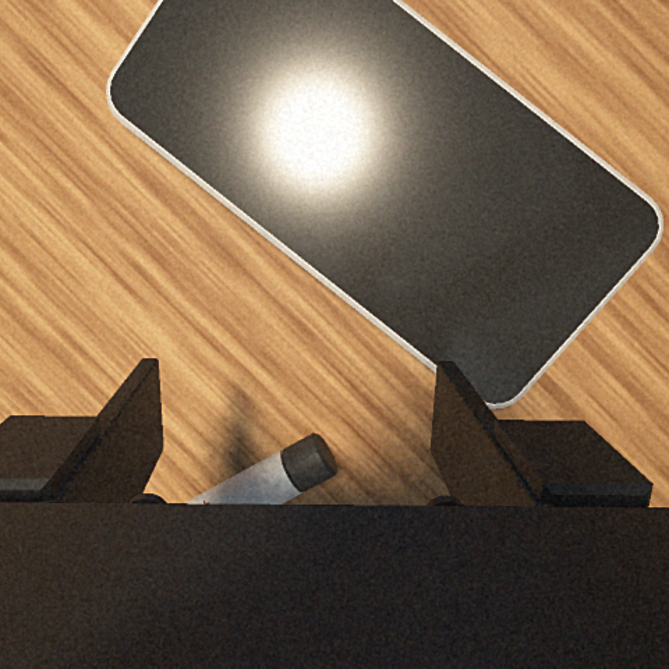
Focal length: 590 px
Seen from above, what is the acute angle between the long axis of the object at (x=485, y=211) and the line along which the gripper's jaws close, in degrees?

38°

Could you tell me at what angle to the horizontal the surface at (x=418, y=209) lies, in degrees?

0°

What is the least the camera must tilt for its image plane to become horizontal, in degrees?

8°

